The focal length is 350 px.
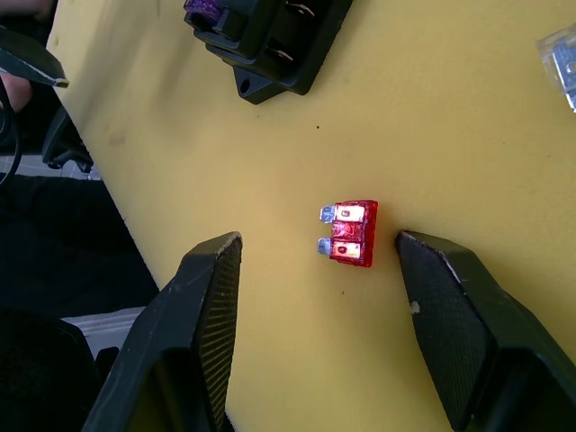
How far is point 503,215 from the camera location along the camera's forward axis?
80 mm

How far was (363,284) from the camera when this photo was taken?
0.103 m

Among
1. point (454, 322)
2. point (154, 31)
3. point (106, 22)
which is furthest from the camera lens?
point (106, 22)

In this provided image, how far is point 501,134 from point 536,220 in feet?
0.072

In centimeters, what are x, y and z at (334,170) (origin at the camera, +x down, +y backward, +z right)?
(-1.4, -11.5, 1.5)

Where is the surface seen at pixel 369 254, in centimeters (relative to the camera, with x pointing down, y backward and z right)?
(1.1, -9.8, 2.2)

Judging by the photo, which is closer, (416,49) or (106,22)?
(416,49)

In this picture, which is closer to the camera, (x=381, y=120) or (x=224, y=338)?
(x=224, y=338)

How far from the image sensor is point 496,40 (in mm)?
86

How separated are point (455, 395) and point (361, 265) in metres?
0.039

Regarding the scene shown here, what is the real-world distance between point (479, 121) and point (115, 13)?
0.302 m

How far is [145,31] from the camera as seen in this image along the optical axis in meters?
0.231

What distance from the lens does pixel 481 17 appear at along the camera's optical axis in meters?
0.088

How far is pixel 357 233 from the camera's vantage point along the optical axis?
9.9 centimetres

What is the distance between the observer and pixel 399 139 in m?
0.101

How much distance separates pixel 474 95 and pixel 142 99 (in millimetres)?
199

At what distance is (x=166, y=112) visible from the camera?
198 mm

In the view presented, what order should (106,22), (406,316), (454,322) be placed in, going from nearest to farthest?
(454,322), (406,316), (106,22)

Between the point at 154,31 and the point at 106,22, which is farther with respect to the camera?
the point at 106,22

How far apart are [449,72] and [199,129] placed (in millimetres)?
118

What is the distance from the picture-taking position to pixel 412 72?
0.328ft

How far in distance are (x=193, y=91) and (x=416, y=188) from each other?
0.433 feet

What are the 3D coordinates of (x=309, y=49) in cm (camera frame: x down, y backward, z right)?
(-5.7, -12.1, 0.7)
